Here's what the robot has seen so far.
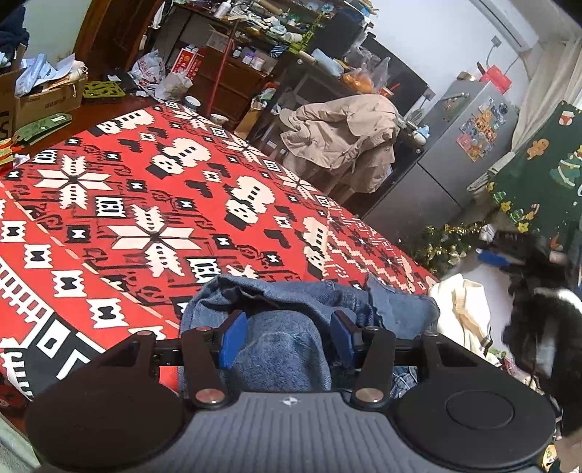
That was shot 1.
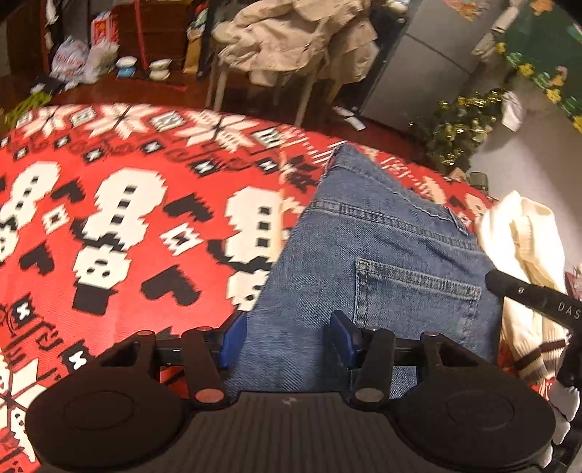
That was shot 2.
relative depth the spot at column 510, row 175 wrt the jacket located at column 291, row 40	11.5 inches
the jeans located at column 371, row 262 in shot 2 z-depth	8.1 inches
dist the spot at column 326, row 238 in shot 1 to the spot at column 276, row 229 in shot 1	4.3 inches
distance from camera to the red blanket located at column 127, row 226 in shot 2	7.8 inches
